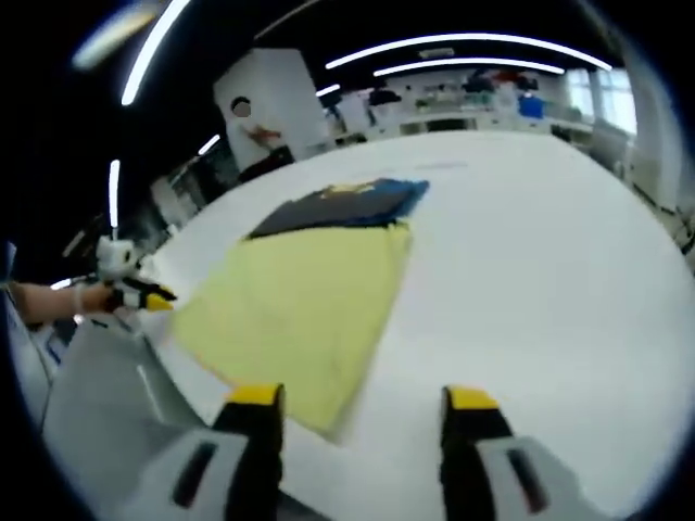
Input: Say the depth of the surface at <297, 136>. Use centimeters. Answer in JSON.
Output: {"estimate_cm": 256.9}
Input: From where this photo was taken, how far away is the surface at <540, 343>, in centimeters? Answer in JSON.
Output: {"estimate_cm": 11.1}
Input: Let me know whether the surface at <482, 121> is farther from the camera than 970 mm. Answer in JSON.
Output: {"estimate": true}
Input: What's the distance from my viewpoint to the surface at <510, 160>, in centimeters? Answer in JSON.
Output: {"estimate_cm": 37.0}
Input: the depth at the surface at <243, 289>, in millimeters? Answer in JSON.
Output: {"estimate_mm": 278}
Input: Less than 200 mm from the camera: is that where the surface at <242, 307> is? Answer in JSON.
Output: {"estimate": false}
